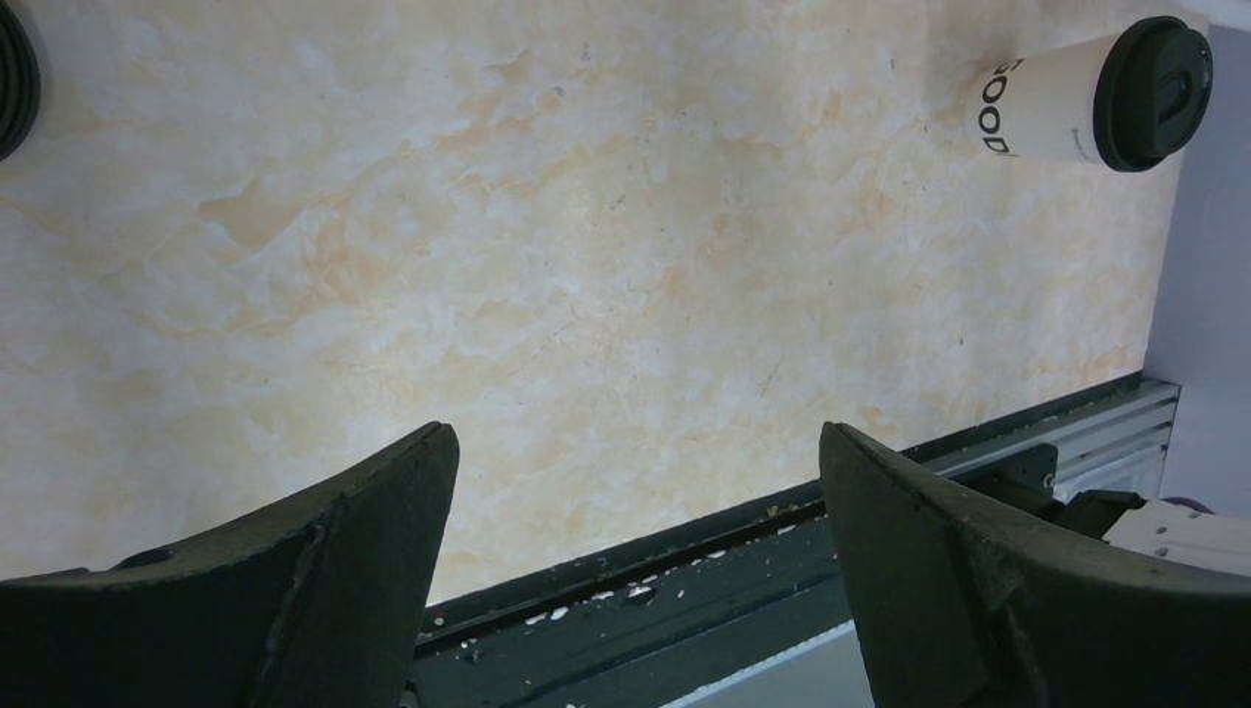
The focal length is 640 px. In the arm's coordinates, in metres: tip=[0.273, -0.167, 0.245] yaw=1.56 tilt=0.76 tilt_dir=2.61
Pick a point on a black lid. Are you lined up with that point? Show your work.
Black lid: at (1152, 92)
Going straight down, the gripper lands at: (458, 302)
Offset right in the image ≈ 0.378 m
Offset up in the image ≈ 0.120 m
Image right, in the arm's axes = (cos(yaw), sin(yaw)) = (cos(1.56), sin(1.56)) = (0.011, 1.000)
Image up, in the arm's axes = (-sin(yaw), cos(yaw)) = (-1.000, 0.011)
Move = offset right × image right + offset up × image up = 0.378 × (0.011, 1.000) + 0.120 × (-1.000, 0.011) = (-0.116, 0.379) m
Target = tip + move = (0.273, -0.167) + (-0.116, 0.379) = (0.157, 0.212) m
Length of the move = √((-0.116)² + 0.379²) = 0.396 m
Lined up (within 0.02 m)? 0.396 ≥ 0.02, so no
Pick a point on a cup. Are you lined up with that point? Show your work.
Cup: at (1096, 102)
Going straight down, the gripper lands at: (458, 302)
Offset right in the image ≈ 0.358 m
Offset up in the image ≈ 0.115 m
Image right, in the arm's axes = (cos(yaw), sin(yaw)) = (cos(1.56), sin(1.56)) = (0.011, 1.000)
Image up, in the arm's axes = (-sin(yaw), cos(yaw)) = (-1.000, 0.011)
Move = offset right × image right + offset up × image up = 0.358 × (0.011, 1.000) + 0.115 × (-1.000, 0.011) = (-0.111, 0.359) m
Target = tip + move = (0.273, -0.167) + (-0.111, 0.359) = (0.162, 0.192) m
Length of the move = √((-0.111)² + 0.359²) = 0.376 m
Lined up (within 0.02 m)? 0.376 ≥ 0.02, so no
